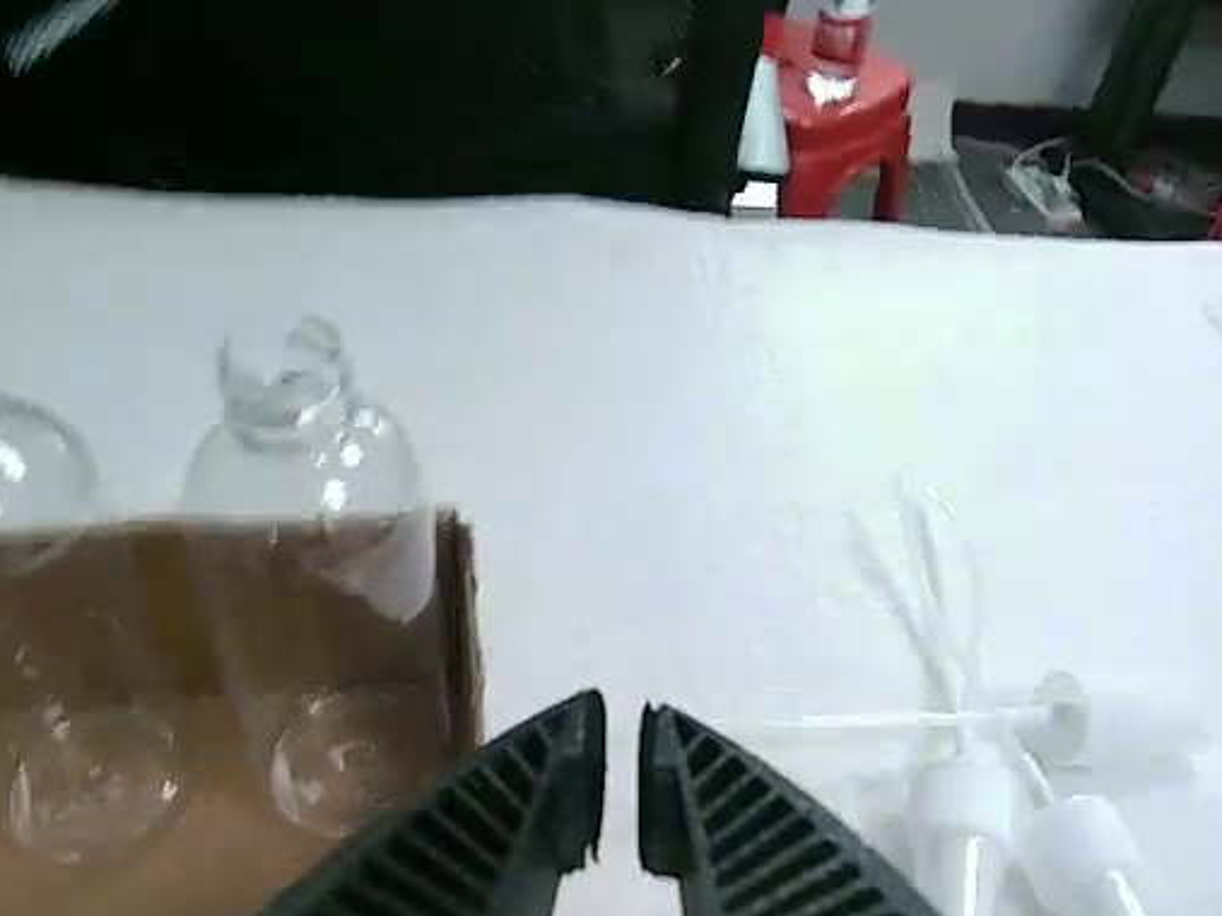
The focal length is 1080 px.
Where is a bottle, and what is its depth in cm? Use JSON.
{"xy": [307, 507], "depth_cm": 18.3}
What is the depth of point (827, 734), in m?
0.275
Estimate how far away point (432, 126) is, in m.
0.550
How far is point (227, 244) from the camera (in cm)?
40.5
